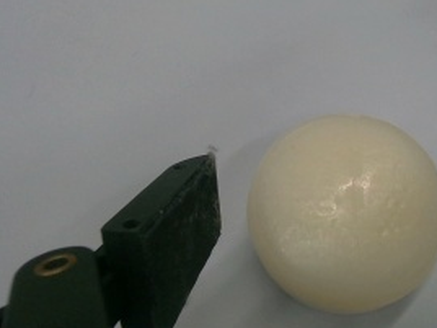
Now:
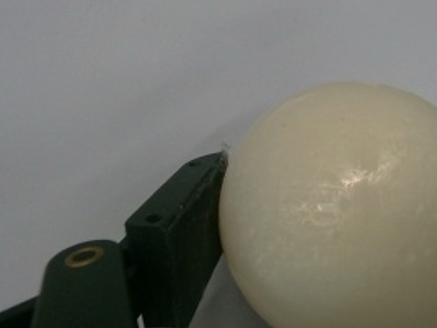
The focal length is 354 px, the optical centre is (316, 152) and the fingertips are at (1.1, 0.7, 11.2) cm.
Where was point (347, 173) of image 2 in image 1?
[340, 179]
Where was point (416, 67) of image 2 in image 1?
[392, 101]
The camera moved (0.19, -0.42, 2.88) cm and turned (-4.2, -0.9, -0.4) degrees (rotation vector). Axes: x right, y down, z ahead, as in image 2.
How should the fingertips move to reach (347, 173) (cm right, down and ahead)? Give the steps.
Same point in image 1: (340, 179)
Lens distortion: small
With the camera's turn undone = (340, 179) rotated by (4.2, 0.9, 0.4) degrees = (345, 153)
Shift in y = 153 - 173 = -20 px
Pixels from centre = 153 - 152 = 1 px
Depth = (focal length · move down - pixels from centre · move ahead) / shift = (354 · (-0.42) - 1 · 2.88) / (-20) = (-148.68 - 2.88) / (-20) = -151.56 / (-20) = 7.6 cm
Right of the camera = (x - centre x) · depth / focal length = (347 - 316) · 7.6 / 354 = 0.7 cm
Down from the camera = (y - centre y) · depth / focal length = (173 - 152) · 7.6 / 354 = 0.5 cm
From the fingertips = (right, down, depth) - fingertips = (0.7, 0.5, 7.6) - (1.1, 0.7, 11.2) = (-0.4, -0.2, -3.6) cm
Between the fingers? maybe
